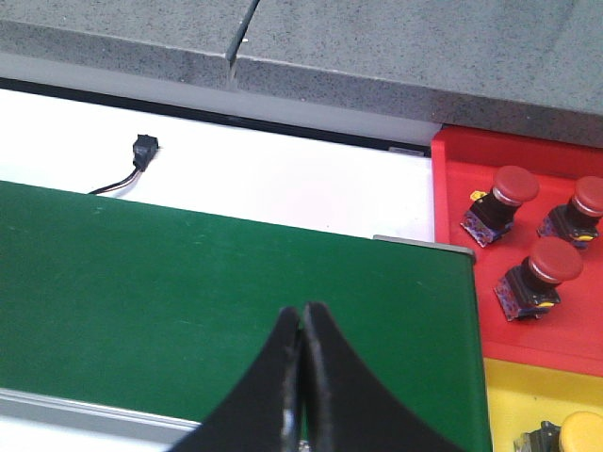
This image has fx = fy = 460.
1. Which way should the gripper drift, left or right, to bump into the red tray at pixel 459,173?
Right
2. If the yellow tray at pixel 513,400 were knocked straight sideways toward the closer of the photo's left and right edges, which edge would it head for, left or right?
Right
